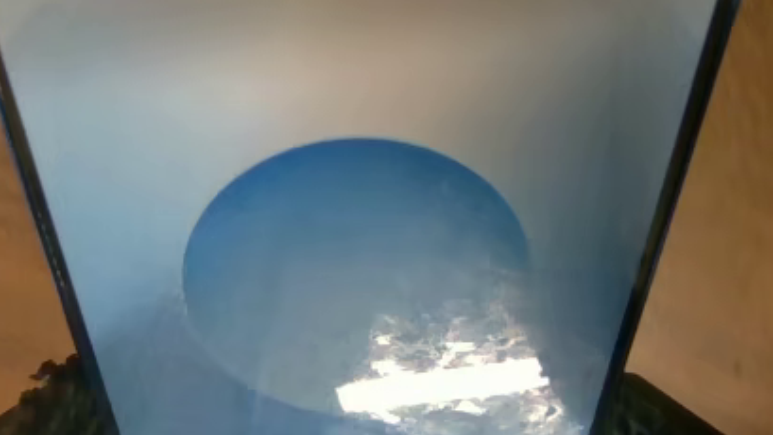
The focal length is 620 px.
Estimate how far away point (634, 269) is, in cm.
8.3
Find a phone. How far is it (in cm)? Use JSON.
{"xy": [350, 61], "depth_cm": 7.0}
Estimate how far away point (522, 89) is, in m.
0.071
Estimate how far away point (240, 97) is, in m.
0.071
